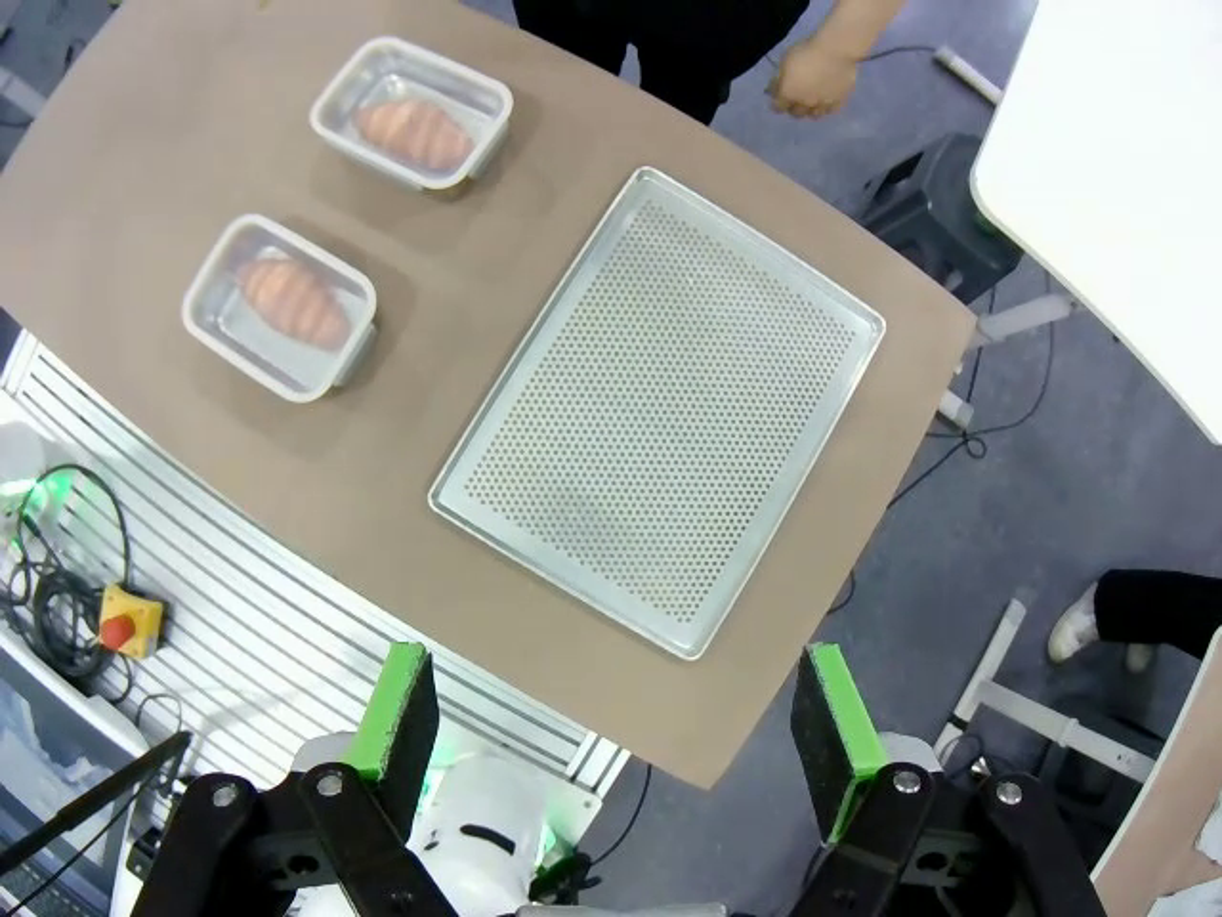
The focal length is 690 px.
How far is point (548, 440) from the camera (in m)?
0.658
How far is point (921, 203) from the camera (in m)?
1.197
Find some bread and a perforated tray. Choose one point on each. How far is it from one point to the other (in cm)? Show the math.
Bread: pixel (409, 128), depth ≈ 61.1 cm
Perforated tray: pixel (634, 459), depth ≈ 66.4 cm
Offset across the image ≈ 39.9 cm
Depth offset = 66.4 - 61.1 = 5.3 cm
Total distance = √(offset across the image² + depth offset²) = √(39.9² + 5.3²) = 40.3 cm
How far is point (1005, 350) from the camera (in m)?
1.644
